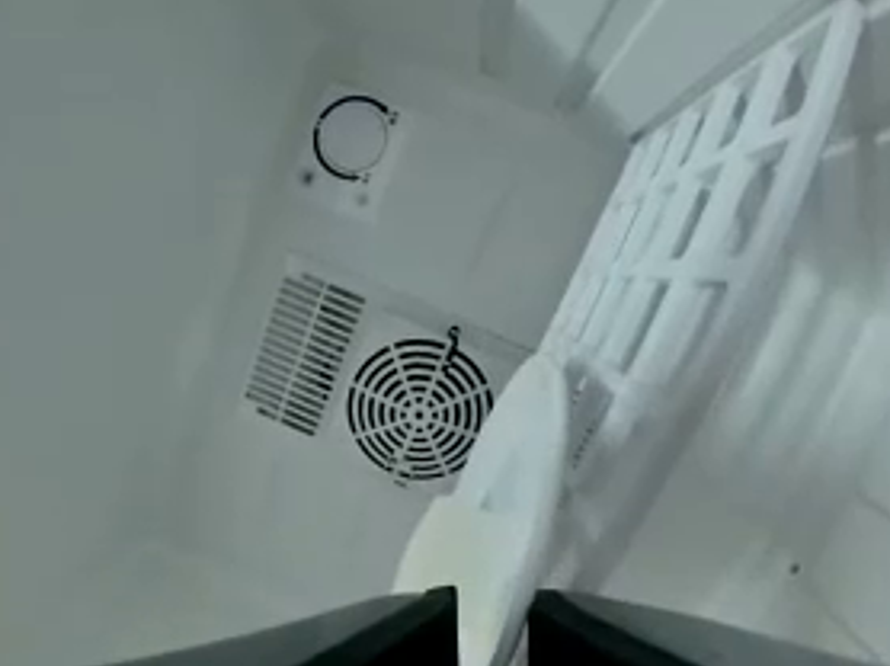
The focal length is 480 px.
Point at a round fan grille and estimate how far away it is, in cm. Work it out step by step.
Position in the image: (417, 395)
Opposite edges: (362, 451), (478, 366)
Span in the image = √((478 - 362)² + (451 - 366)²) = 144 px
Actual span ≈ 8.2 cm
Depth = focal length · actual span / span in the image = 480 · 8.2 / 144 = 27.3 cm
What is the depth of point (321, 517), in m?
0.272
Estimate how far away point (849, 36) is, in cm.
8.7
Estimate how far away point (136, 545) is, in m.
0.238
